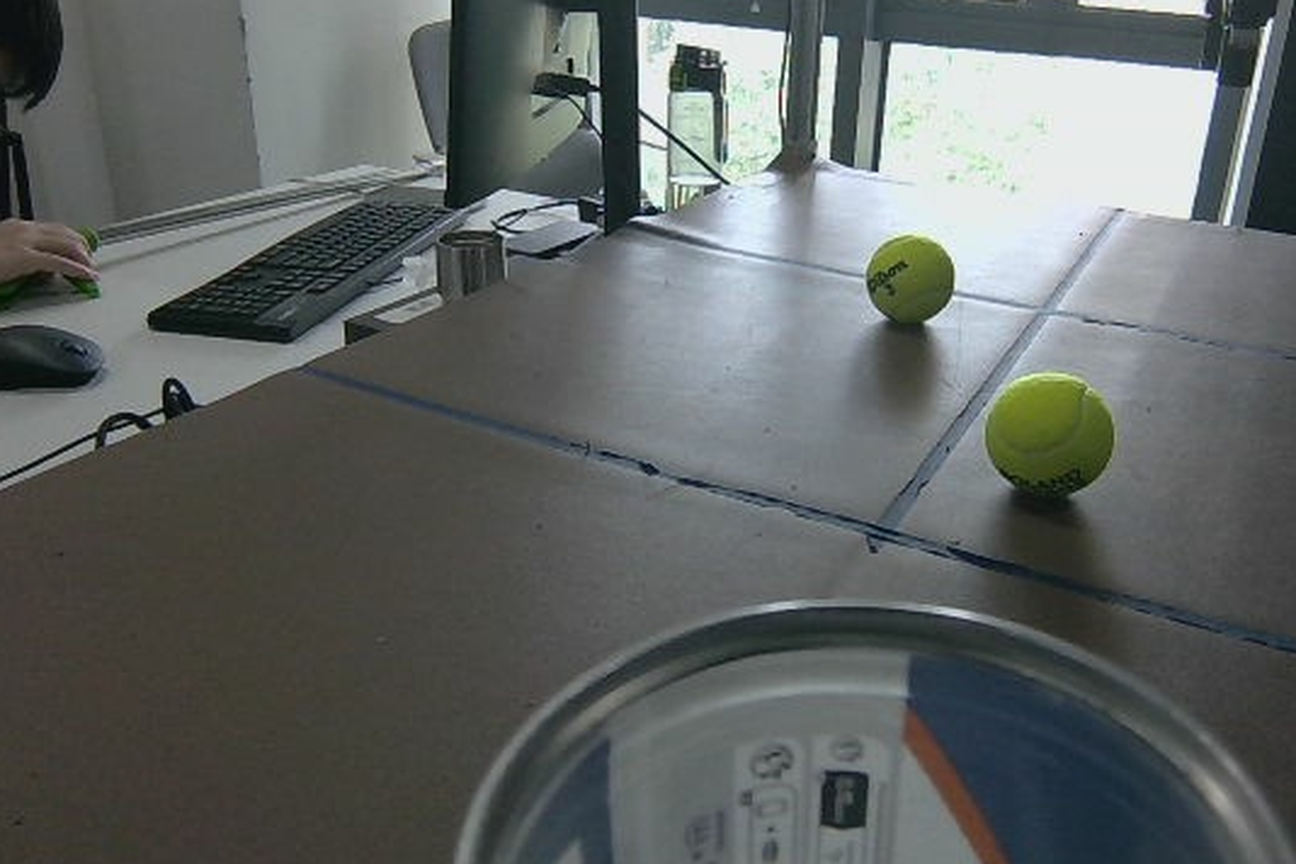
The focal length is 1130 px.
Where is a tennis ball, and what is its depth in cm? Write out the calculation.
Location: (1049, 423)
Opposite edges: (986, 434), (1112, 434)
Span in the image = 1112 − 986 = 126 px
Real span ≈ 6.6 cm
Distance from the camera = focal length × real span ÷ span in the image = 1130 × 6.6 ÷ 126 = 59.2 cm
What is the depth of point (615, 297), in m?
0.89
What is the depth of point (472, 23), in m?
0.94
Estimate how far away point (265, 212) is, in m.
1.40
